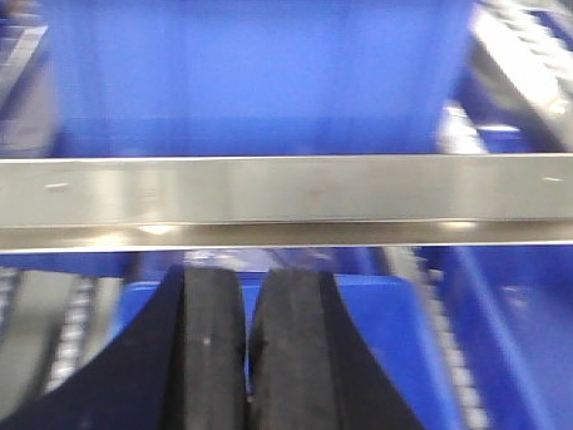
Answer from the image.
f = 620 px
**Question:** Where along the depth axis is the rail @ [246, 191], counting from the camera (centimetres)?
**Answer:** 54.2

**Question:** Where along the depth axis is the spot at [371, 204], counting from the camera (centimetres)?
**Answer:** 56.6

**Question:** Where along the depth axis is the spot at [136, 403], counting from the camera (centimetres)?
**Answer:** 7.5

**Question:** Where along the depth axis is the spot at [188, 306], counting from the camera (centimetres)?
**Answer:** 10.1

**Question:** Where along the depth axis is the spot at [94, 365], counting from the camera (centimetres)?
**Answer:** 8.3

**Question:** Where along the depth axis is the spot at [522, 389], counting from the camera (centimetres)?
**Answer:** 83.8

